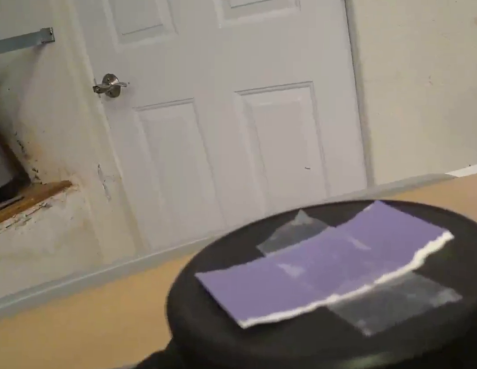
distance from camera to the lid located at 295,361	5.8 centimeters
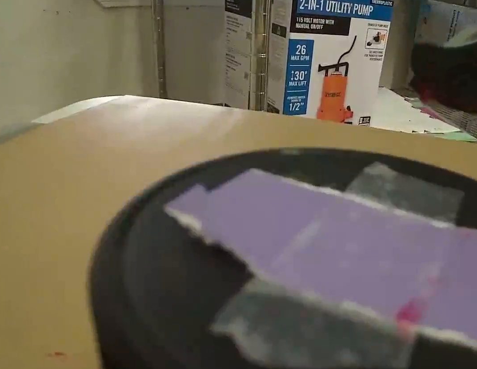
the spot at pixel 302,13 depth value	64.5 centimeters
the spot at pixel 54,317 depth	15.9 centimeters
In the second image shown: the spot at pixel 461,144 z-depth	36.3 centimeters
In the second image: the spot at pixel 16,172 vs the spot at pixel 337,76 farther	the spot at pixel 337,76
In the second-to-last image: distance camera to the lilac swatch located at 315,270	7.7 centimeters
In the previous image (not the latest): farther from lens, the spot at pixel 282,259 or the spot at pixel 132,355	the spot at pixel 132,355
